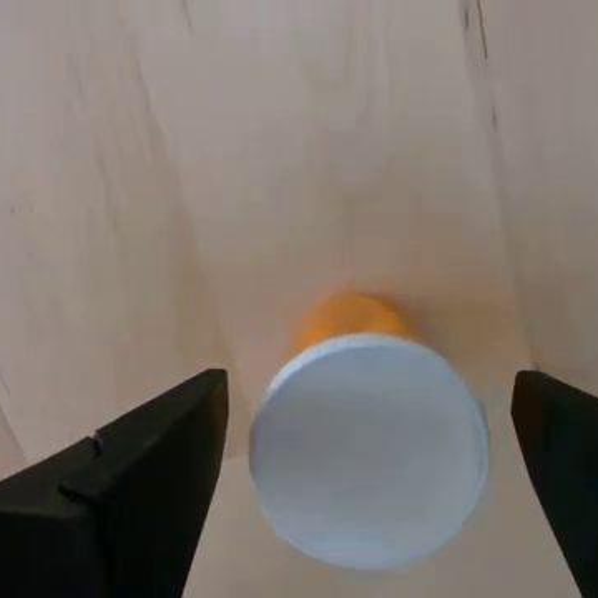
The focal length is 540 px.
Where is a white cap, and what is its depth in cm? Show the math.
Pixel: (371, 429)
Endpoints: (251, 451), (487, 451)
Span in the image = 487 - 251 = 236 px
Real span: about 4.5 cm
Distance from the camera = focal length * real span / span in the image = 540 * 4.5 / 236 = 10.3 cm
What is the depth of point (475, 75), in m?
0.155
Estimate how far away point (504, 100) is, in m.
0.156
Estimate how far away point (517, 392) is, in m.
0.108
